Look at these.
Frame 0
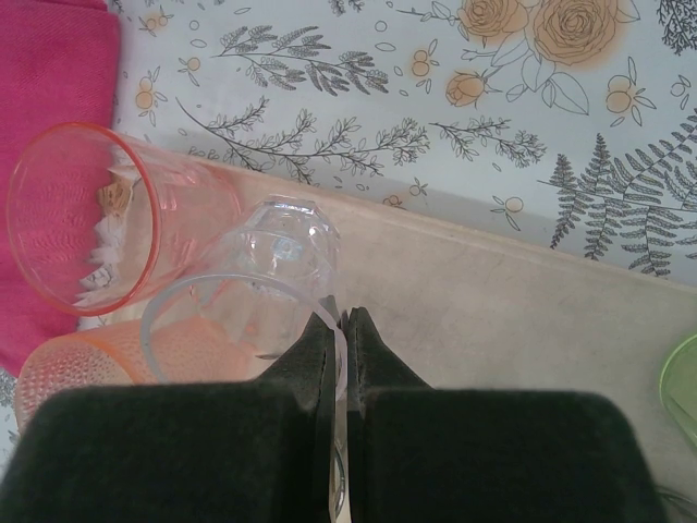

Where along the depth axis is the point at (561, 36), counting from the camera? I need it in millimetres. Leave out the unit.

208

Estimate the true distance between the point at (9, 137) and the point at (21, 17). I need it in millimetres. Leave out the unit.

72

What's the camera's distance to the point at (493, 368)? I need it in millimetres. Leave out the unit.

231

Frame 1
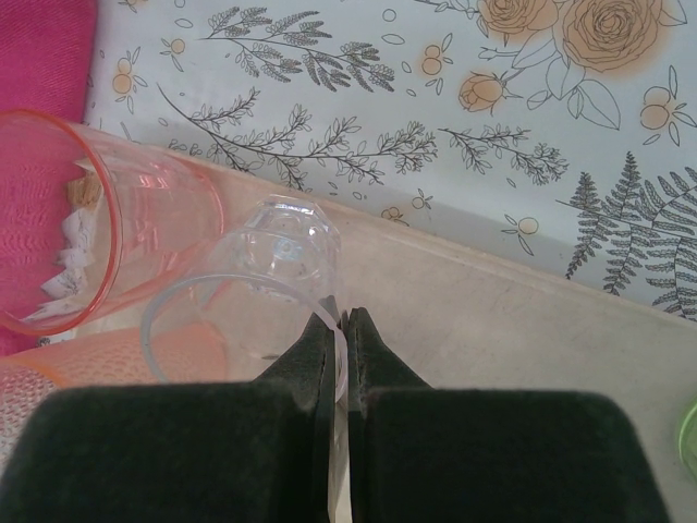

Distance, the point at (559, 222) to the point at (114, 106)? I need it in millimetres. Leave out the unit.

252

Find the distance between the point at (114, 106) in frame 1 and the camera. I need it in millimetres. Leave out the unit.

250

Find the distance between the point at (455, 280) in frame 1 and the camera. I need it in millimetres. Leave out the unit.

206

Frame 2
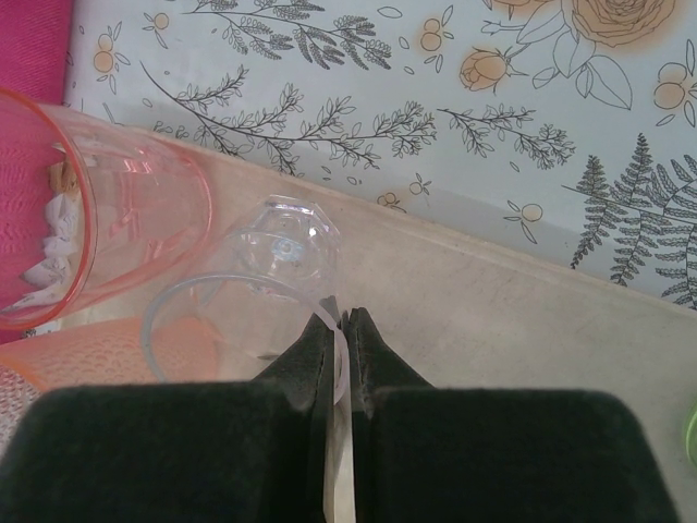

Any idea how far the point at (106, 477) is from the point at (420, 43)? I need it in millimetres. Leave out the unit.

200

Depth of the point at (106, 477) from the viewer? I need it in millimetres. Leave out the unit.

31

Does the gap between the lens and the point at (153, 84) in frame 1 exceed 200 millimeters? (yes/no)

Yes.

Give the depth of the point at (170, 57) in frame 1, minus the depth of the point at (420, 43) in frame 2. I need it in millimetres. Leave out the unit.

48

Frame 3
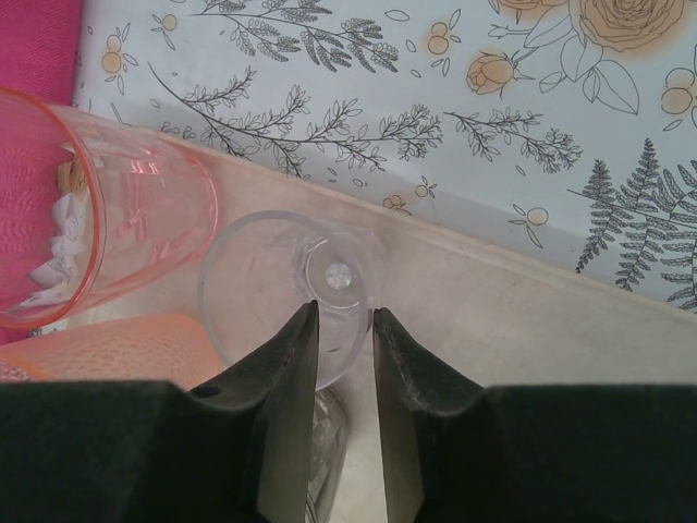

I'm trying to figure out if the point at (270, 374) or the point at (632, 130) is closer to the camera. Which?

point at (270, 374)

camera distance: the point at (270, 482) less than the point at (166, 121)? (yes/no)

Yes.

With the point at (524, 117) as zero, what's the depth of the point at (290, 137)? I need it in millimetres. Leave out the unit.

30

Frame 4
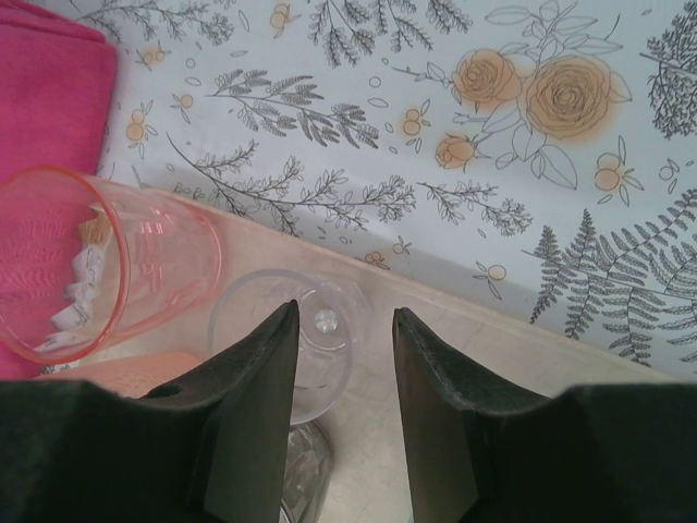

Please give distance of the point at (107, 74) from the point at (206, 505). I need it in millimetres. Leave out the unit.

283

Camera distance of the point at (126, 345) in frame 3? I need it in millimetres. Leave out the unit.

181

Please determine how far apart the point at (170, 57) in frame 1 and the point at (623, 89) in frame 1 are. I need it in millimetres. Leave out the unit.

228

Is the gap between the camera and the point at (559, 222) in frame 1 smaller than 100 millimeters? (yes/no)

No.

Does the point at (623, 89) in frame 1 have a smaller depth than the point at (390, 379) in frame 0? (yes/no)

No.

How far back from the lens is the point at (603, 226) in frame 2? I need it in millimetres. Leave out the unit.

181

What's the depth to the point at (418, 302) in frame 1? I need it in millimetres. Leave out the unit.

212

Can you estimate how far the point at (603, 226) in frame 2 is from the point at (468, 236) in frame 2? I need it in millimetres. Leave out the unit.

56

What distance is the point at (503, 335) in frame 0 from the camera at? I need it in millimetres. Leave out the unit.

227

